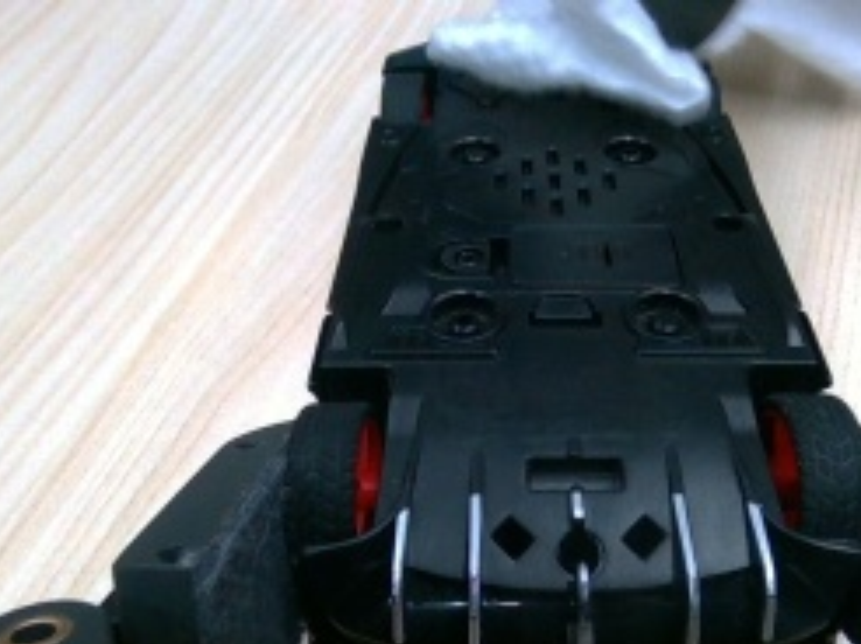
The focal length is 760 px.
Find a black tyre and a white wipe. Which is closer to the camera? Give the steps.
Black tyre: pixel (813, 428), depth ≈ 8.2 cm
White wipe: pixel (547, 43), depth ≈ 13.2 cm
Compare the depths: 8.2 < 13.2
Closer to the camera: black tyre
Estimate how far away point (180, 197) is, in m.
0.186
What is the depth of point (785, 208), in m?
0.162
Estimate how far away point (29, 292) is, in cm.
17.4
